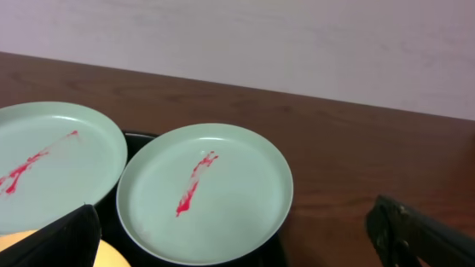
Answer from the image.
Operator: Along the gripper's axis, how far is the pale plate at (234, 217) ahead of the jaws?
Robot: ~0.139 m
Operator: left/right distance from the fingertips to the pale plate at (234, 217)
Robot: 0.006 m to the right
